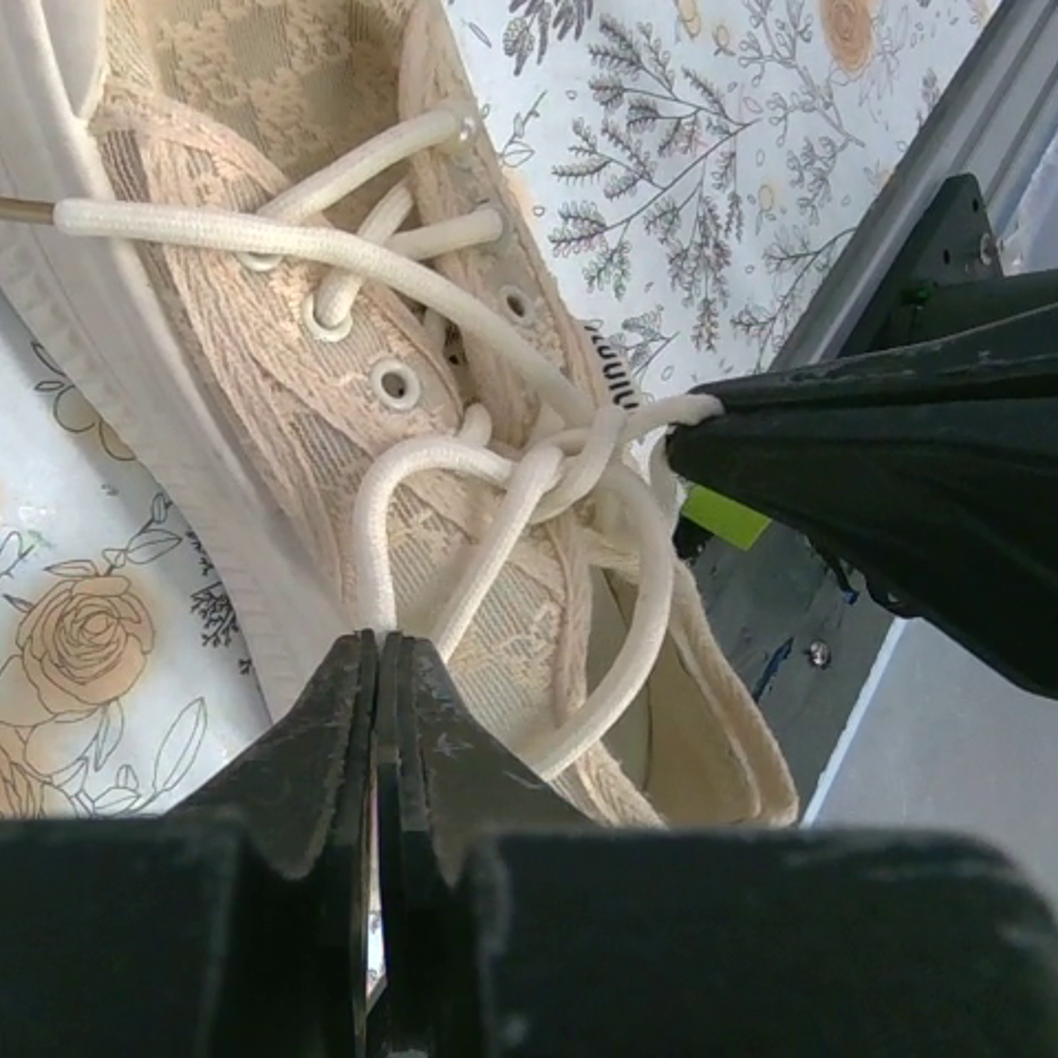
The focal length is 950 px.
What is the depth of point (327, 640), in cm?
16.3
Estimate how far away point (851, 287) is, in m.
0.37
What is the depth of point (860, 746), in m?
0.38
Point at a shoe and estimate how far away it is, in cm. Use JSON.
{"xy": [252, 241], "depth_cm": 13.7}
